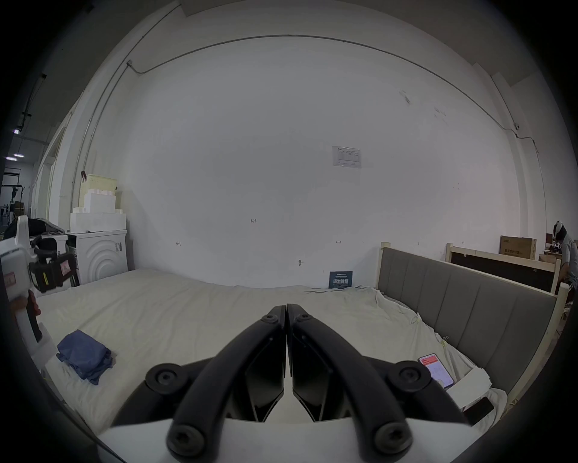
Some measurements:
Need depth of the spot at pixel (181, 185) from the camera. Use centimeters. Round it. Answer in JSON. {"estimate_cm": 118}
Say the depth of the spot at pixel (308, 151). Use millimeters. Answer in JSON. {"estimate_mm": 1154}
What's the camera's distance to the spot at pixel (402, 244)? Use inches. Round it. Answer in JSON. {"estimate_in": 46}
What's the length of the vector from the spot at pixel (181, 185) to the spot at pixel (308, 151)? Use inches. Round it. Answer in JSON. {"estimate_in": 41}
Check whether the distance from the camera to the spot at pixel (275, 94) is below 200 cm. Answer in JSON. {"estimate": true}
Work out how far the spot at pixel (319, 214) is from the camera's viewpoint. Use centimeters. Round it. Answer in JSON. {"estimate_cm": 117}
